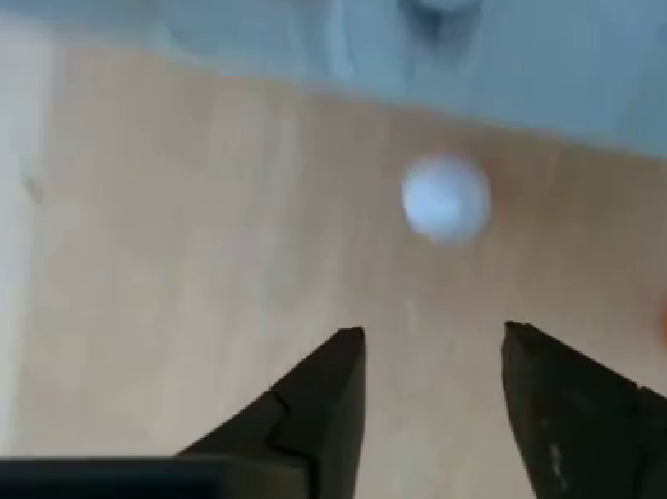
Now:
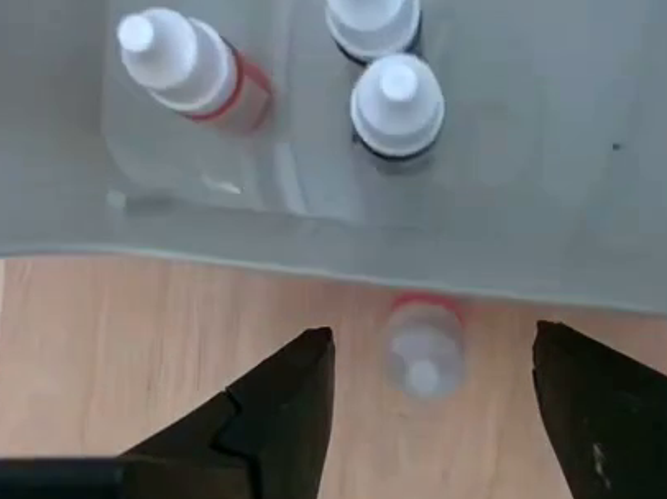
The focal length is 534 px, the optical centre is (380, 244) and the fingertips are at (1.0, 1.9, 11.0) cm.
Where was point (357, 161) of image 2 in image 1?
[404, 20]
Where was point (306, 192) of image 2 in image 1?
[352, 53]
